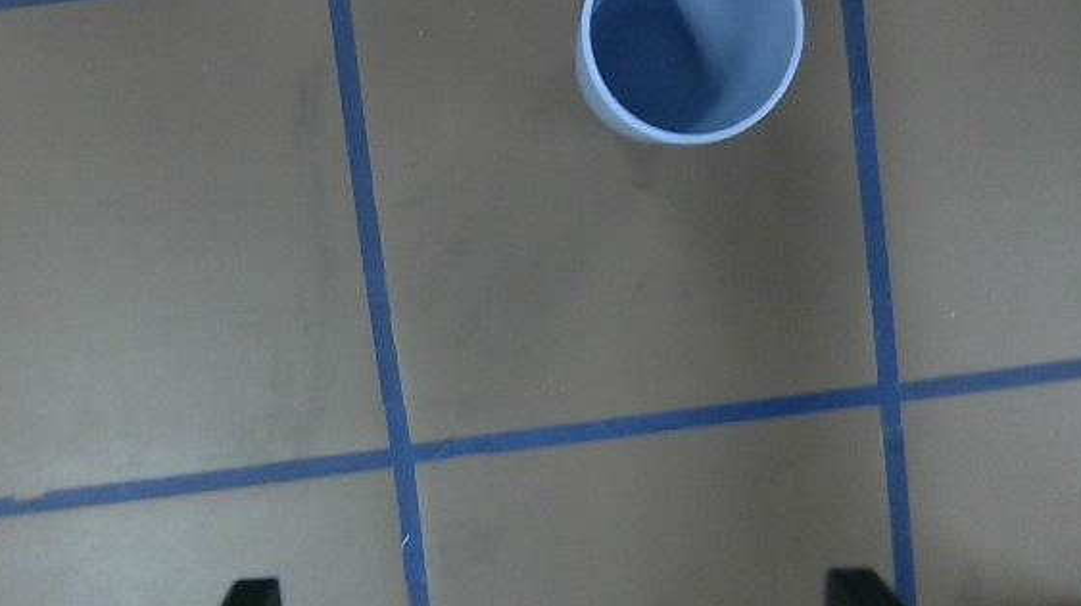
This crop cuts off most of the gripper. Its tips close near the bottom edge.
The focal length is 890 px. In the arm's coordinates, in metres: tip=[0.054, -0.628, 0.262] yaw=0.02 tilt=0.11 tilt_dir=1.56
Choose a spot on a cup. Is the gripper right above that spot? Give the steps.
Cup: at (690, 41)
Where the gripper would land: (508, 393)
Gap right in the image ≈ 0.086 m
Gap up in the image ≈ 0.161 m
Image right, in the arm's axes = (cos(yaw), sin(yaw)) = (cos(0.02), sin(0.02)) = (1.000, 0.020)
Image up, in the arm's axes = (-sin(yaw), cos(yaw)) = (-0.020, 1.000)
Move = gap right * image right + gap up * image up = 0.086 * (1.000, 0.020) + 0.161 * (-0.020, 1.000) = (0.083, 0.163) m
New position = tip + move = (0.054, -0.628) + (0.083, 0.163) = (0.137, -0.465) m
Length of the move = sqrt(0.083^2 + 0.163^2) = 0.183 m
Lined up (within 0.02 m)? 0.183 >= 0.02, so no
